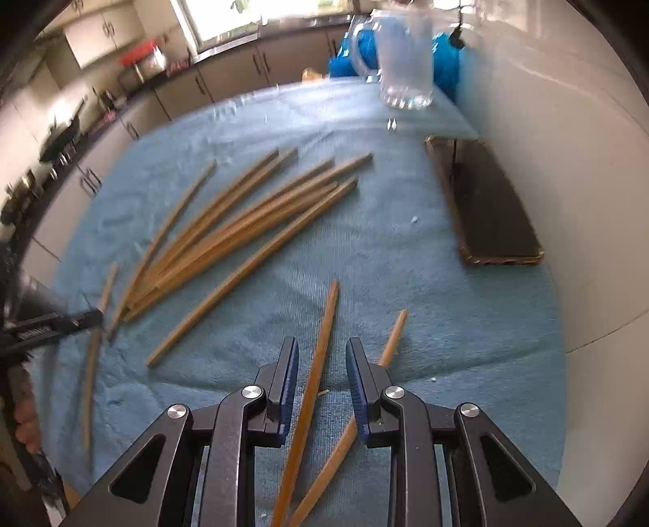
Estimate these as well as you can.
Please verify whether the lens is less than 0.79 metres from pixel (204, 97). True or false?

false

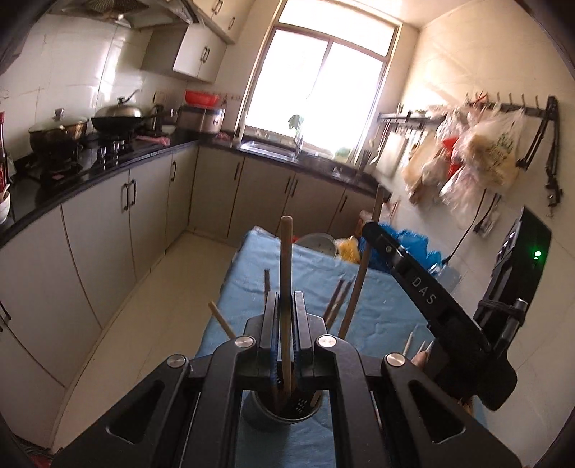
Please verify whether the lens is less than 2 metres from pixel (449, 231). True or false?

true

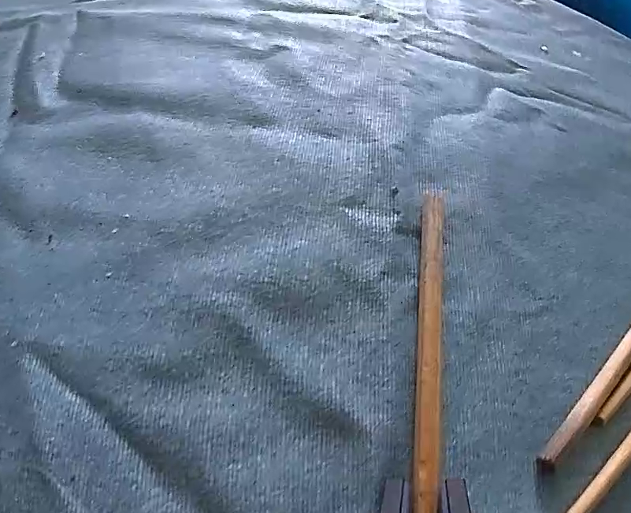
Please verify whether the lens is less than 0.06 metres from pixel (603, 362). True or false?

false

